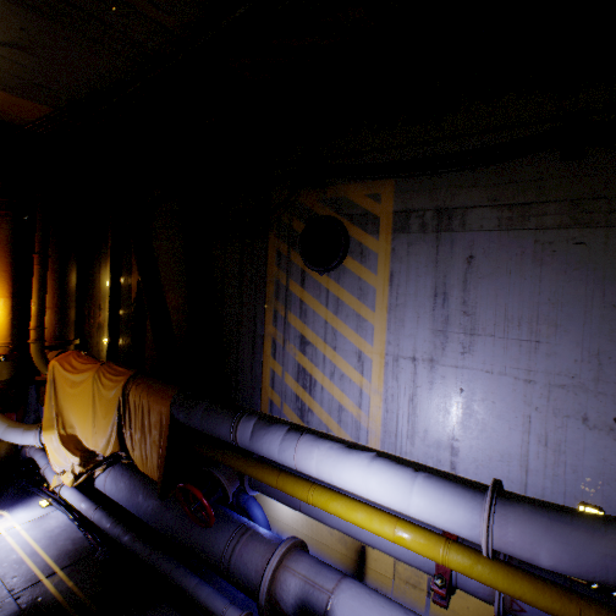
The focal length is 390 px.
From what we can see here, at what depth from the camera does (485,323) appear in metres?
4.60

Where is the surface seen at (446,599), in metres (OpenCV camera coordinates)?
(1.36, 2.89, 4.16)

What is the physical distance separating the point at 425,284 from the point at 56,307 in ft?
25.4

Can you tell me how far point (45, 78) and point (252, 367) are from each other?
18.3 ft

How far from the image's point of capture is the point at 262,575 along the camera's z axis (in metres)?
4.95

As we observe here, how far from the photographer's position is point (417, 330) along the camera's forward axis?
503 cm

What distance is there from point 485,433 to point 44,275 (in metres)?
8.34

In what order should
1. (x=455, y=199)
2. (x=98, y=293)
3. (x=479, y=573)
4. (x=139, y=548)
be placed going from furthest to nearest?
(x=98, y=293) > (x=139, y=548) > (x=455, y=199) > (x=479, y=573)

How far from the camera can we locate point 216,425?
17.5 ft

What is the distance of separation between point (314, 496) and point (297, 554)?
3.36 ft

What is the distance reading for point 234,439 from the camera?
5.18 metres

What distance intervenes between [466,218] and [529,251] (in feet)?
2.49

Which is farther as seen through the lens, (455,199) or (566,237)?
(455,199)

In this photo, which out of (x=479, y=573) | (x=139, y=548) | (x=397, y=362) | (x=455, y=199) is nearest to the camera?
(x=479, y=573)

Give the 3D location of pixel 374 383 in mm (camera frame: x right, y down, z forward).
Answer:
(874, 992, 5378)

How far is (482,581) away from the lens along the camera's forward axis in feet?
12.2

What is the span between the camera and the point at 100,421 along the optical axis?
6.88 metres

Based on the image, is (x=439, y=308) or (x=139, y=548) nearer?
(x=439, y=308)

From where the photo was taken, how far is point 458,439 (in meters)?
4.82

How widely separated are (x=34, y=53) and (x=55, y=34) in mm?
704

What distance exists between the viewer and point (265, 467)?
16.9ft

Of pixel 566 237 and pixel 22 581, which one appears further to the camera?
pixel 22 581

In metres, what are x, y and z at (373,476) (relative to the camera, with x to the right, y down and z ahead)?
(0.65, 1.69, 4.11)
